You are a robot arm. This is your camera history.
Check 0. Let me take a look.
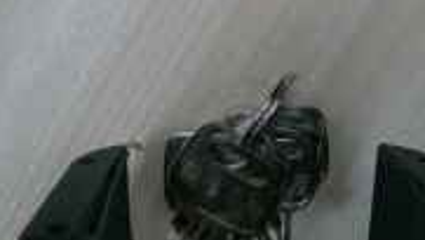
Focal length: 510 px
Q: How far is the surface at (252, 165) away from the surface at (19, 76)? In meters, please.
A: 0.055 metres
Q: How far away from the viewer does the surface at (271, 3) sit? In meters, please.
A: 0.111 metres
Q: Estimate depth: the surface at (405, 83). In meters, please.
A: 0.113 metres
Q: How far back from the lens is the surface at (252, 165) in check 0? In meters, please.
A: 0.108 metres
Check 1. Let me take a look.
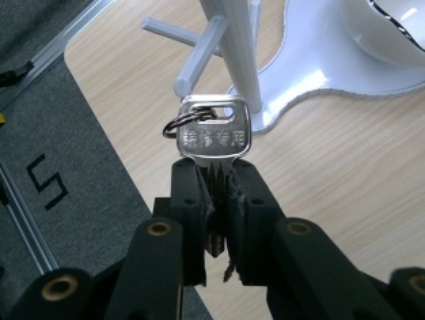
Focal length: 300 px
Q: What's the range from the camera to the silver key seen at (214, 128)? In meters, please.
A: 0.112 metres
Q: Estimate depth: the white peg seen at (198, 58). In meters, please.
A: 0.122 metres
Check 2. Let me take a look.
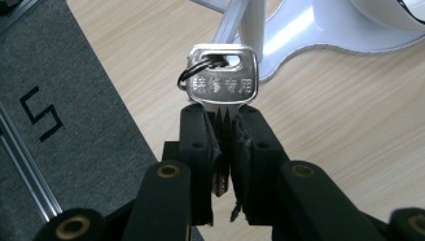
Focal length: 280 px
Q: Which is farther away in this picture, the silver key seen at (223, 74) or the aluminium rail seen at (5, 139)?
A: The aluminium rail
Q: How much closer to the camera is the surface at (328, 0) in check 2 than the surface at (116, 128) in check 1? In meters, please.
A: 0.057 metres
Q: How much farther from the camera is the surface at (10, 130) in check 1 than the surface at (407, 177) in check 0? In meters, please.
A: 1.026 metres
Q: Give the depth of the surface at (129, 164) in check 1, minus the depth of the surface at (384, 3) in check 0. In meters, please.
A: 0.225 metres
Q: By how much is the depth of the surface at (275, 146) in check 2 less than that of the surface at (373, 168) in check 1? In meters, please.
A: 0.208 metres
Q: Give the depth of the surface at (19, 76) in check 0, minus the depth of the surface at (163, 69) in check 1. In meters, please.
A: -0.225 metres
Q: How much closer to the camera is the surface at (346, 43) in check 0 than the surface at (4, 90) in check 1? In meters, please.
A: 1.007 metres
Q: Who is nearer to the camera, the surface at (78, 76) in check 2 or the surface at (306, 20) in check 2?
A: The surface at (306, 20) in check 2
